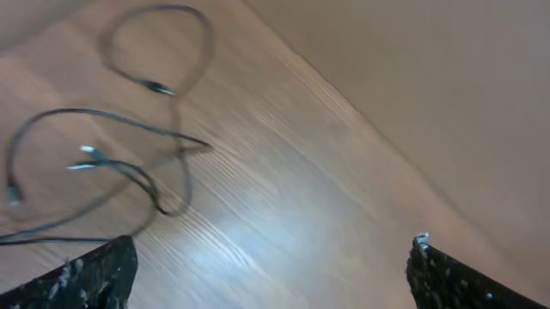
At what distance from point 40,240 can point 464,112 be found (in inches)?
26.76

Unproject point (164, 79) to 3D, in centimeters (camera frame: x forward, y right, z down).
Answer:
(49.5, -19.9, -13.5)

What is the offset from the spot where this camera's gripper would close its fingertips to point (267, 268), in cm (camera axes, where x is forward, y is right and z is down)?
(38.7, -1.4, 16.3)

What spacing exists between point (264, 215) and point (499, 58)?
1.382ft

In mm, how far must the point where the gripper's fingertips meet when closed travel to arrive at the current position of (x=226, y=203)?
401

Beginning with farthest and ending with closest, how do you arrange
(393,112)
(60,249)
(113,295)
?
1. (393,112)
2. (60,249)
3. (113,295)

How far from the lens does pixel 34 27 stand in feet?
1.461

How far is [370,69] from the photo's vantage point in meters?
0.516

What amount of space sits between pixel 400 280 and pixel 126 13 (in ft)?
2.401

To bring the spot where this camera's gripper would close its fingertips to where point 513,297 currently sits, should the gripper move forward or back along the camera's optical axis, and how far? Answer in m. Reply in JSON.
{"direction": "back", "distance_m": 0.035}

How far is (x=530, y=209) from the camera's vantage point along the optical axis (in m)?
0.522

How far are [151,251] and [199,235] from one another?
75mm

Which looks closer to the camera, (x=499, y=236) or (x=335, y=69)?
(x=335, y=69)

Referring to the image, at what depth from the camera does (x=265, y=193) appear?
51.0 cm

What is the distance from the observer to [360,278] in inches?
21.00

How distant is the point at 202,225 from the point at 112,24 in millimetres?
385

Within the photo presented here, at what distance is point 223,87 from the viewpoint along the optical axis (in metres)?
0.528

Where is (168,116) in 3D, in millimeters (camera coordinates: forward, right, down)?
(484, -188, -67)

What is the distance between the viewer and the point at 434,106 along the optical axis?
1.610ft

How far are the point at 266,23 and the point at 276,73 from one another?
0.372 ft

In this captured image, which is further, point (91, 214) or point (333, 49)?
point (333, 49)

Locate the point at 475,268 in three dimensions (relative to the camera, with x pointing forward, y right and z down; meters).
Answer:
(0.627, 0.453, 0.258)

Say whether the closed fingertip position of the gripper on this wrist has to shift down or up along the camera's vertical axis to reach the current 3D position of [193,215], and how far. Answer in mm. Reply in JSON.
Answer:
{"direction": "down", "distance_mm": 68}

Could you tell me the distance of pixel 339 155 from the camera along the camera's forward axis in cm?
57.6

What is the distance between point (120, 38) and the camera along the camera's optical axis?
48.6cm

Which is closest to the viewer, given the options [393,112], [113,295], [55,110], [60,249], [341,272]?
[113,295]

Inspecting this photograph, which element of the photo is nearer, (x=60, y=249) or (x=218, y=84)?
(x=60, y=249)
